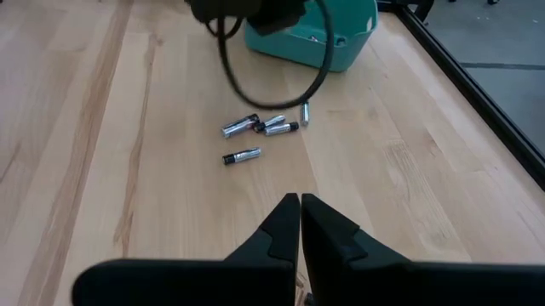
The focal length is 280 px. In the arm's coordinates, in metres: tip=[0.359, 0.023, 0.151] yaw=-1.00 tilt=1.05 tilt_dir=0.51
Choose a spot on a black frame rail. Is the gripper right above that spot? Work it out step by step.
Black frame rail: pixel (526, 153)
Spot straight below the gripper: (269, 296)
Gap right in the image ≈ 0.350 m
Gap up in the image ≈ 0.184 m
Image right, in the arm's axes = (cos(yaw), sin(yaw)) = (cos(-1.00), sin(-1.00)) = (0.540, -0.841)
Image up, in the arm's axes = (-sin(yaw), cos(yaw)) = (0.841, 0.540)
Move = gap right × image right + gap up × image up = 0.350 × (0.540, -0.841) + 0.184 × (0.841, 0.540) = (0.344, -0.195) m
Goal = tip + move = (0.359, 0.023) + (0.344, -0.195) = (0.703, -0.172) m
Distance to move = √(0.344² + (-0.195)²) = 0.395 m
Lined up (within 0.02 m)? 0.395 ≥ 0.02, so no
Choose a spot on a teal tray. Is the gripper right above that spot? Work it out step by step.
Teal tray: pixel (295, 43)
Spot straight below the gripper: (269, 296)
Gap right in the image ≈ 0.031 m
Gap up in the image ≈ 0.327 m
Image right, in the arm's axes = (cos(yaw), sin(yaw)) = (cos(-1.00), sin(-1.00)) = (0.540, -0.841)
Image up, in the arm's axes = (-sin(yaw), cos(yaw)) = (0.841, 0.540)
Move = gap right × image right + gap up × image up = 0.031 × (0.540, -0.841) + 0.327 × (0.841, 0.540) = (0.292, 0.151) m
Goal = tip + move = (0.359, 0.023) + (0.292, 0.151) = (0.651, 0.174) m
Distance to move = √(0.292² + 0.151²) = 0.329 m
Lined up (within 0.02 m)? 0.329 ≥ 0.02, so no
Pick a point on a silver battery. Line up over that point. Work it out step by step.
Silver battery: pixel (305, 110)
Spot straight below the gripper: (269, 296)
Gap right in the image ≈ 0.044 m
Gap up in the image ≈ 0.228 m
Image right, in the arm's axes = (cos(yaw), sin(yaw)) = (cos(-1.00), sin(-1.00)) = (0.540, -0.841)
Image up, in the arm's axes = (-sin(yaw), cos(yaw)) = (0.841, 0.540)
Move = gap right × image right + gap up × image up = 0.044 × (0.540, -0.841) + 0.228 × (0.841, 0.540) = (0.216, 0.086) m
Goal = tip + move = (0.359, 0.023) + (0.216, 0.086) = (0.575, 0.109) m
Distance to move = √(0.216² + 0.086²) = 0.232 m
Lined up before moving (within 0.02 m)? 0.232 ≥ 0.02, so no
